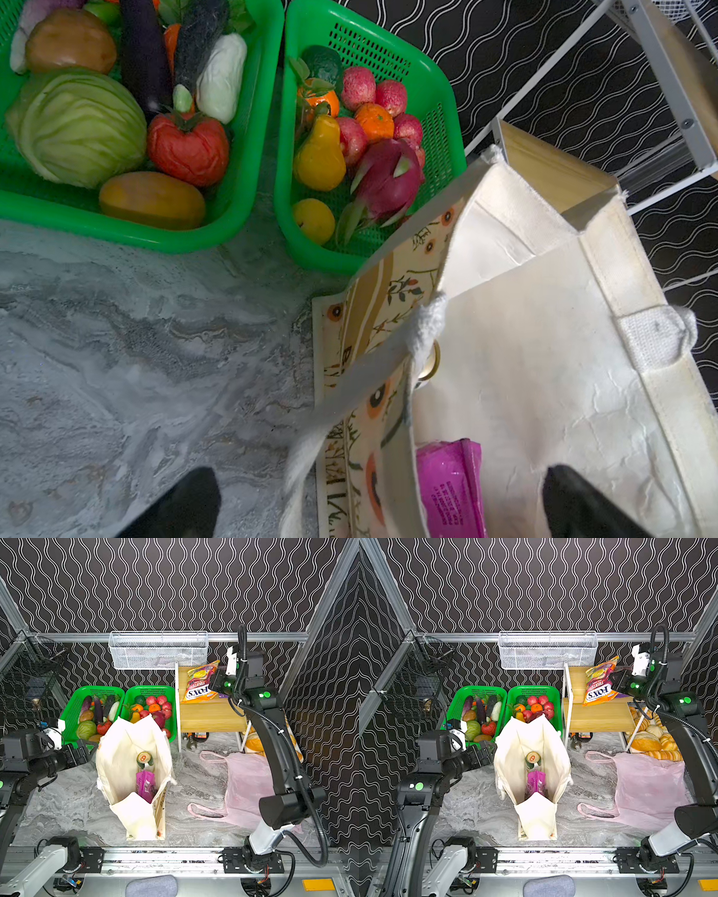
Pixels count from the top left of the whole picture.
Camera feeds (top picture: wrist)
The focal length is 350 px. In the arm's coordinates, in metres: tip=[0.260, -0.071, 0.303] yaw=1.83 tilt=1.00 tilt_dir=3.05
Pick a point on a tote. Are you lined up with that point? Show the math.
Tote: pixel (542, 374)
Going straight down, the gripper lands at: (228, 476)
Gap right in the picture: about 0.207 m
Gap up in the picture: about 0.069 m
Picture right, in the arm's axes = (cos(yaw), sin(yaw)) = (cos(1.83), sin(1.83)) = (-0.256, 0.967)
Picture up, in the arm's axes = (-sin(yaw), cos(yaw)) = (-0.967, -0.256)
Move = gap right * picture right + gap up * picture up = 0.207 * (-0.256, 0.967) + 0.069 * (-0.967, -0.256) = (-0.120, 0.183) m
Target = tip + move = (0.260, -0.071) + (-0.120, 0.183) = (0.140, 0.112) m
Distance to move = sqrt((-0.120)^2 + 0.183^2) = 0.219 m
Lined up (within 0.02 m)? 0.219 >= 0.02, so no
